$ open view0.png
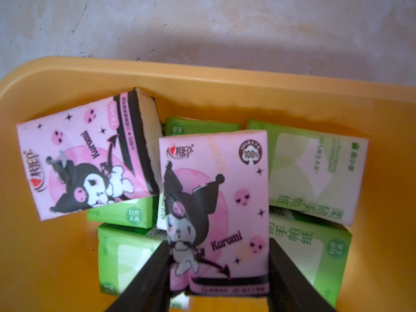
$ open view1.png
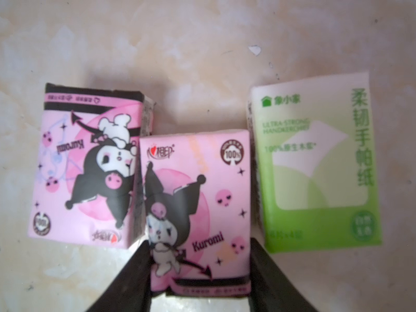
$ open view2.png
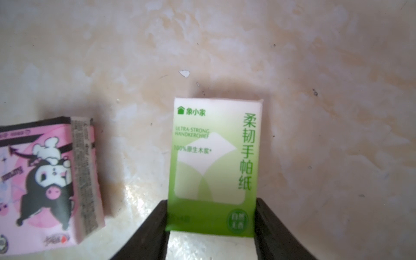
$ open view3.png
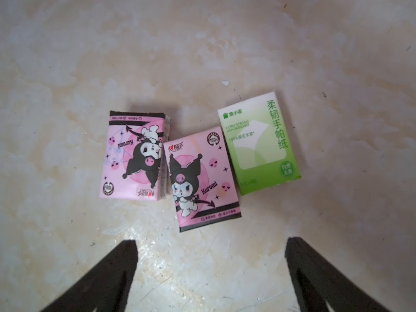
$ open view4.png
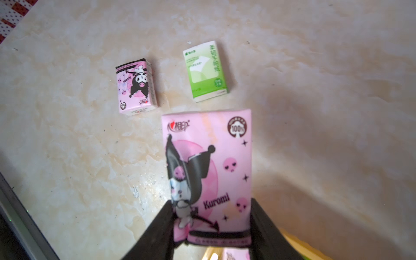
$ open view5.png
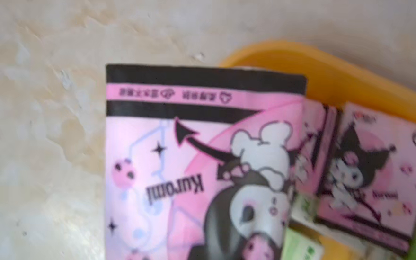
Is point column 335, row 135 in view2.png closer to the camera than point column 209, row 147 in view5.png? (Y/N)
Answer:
N
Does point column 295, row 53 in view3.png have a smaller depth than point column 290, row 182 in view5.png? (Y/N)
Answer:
N
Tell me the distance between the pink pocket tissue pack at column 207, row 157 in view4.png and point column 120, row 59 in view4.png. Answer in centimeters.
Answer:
27.9 centimetres
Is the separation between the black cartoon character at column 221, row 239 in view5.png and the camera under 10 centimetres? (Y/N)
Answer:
Y
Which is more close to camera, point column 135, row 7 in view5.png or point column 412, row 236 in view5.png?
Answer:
Point column 412, row 236 in view5.png
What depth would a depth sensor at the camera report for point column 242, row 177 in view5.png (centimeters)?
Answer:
7.5 centimetres
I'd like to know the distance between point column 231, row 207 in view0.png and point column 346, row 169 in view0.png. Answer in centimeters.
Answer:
7.2 centimetres
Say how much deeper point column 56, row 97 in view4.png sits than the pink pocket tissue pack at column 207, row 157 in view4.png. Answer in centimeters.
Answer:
18.9 centimetres
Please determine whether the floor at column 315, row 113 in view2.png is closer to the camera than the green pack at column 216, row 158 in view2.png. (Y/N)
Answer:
N
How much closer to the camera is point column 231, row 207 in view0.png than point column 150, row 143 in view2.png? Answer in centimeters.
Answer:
3.4 centimetres
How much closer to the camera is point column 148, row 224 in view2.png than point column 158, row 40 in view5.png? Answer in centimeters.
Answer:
20.5 centimetres
